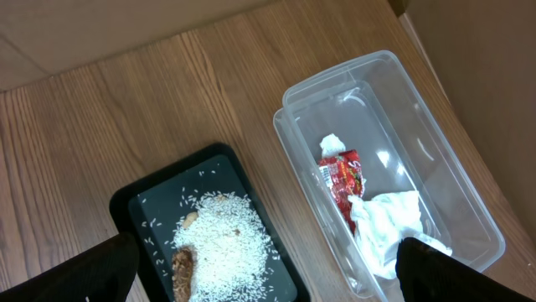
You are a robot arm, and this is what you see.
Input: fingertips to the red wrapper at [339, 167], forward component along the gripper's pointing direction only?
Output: 0.286m.
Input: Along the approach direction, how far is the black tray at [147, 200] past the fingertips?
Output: 0.256m.
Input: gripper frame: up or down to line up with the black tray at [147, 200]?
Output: Down.
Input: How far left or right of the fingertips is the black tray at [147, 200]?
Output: 0.179m left.
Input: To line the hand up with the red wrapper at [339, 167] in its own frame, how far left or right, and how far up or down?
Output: 0.106m right and 0.128m down.
